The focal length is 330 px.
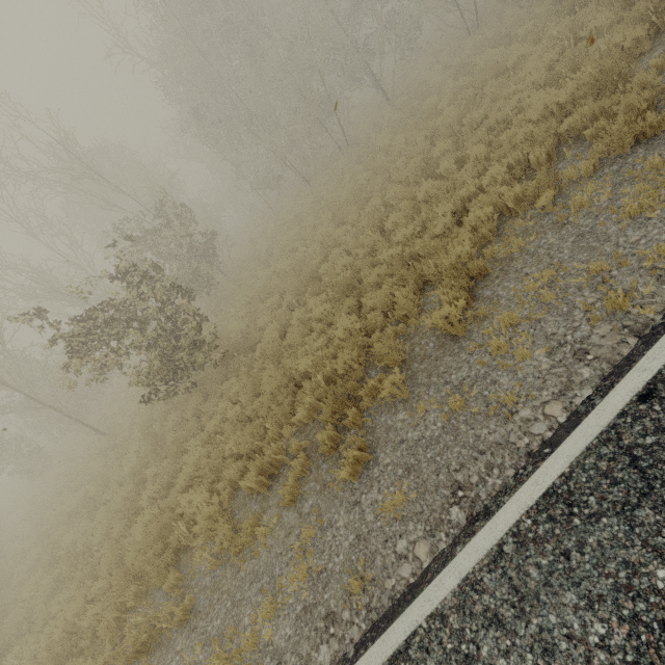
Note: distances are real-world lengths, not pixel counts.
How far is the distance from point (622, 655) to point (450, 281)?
439cm

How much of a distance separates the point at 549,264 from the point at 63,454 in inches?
922

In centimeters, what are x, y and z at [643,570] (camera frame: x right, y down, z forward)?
(210, 161, 225)

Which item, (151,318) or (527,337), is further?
(151,318)

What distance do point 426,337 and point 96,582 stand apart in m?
8.65

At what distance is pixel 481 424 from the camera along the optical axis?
12.7ft

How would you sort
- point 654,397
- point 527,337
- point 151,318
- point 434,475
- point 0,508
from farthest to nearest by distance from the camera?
point 0,508 → point 151,318 → point 527,337 → point 434,475 → point 654,397

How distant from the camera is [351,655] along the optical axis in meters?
3.21

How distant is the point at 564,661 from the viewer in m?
2.23

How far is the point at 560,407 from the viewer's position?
3.40 metres

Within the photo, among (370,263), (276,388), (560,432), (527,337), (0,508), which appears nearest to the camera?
(560,432)

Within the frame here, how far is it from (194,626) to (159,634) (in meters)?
0.92

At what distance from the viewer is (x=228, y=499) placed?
6188mm

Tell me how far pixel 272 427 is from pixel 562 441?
5018 millimetres

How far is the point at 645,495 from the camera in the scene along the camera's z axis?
2477mm

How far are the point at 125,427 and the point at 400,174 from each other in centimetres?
1442

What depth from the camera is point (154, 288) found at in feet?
30.7

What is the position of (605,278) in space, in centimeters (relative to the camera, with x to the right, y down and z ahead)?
(322, -63, 392)

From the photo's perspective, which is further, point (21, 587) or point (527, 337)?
point (21, 587)

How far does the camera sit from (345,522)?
4281mm

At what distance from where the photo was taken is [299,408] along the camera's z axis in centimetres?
622

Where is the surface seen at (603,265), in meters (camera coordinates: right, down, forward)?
(3.27, -0.81, 4.02)

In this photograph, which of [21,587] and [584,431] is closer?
[584,431]
